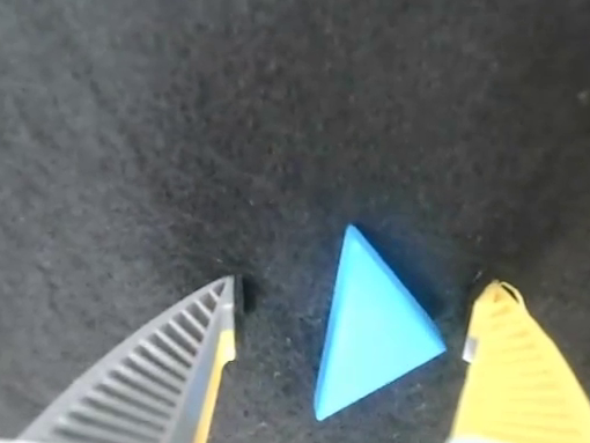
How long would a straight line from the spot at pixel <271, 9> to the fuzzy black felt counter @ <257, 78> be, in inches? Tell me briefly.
Close to 0.4in.
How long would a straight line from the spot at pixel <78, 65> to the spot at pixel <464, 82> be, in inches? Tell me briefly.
Close to 2.6in.
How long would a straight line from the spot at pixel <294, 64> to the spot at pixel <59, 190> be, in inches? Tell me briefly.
Close to 1.9in.
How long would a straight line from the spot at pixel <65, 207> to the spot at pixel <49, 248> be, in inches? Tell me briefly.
Close to 0.4in.
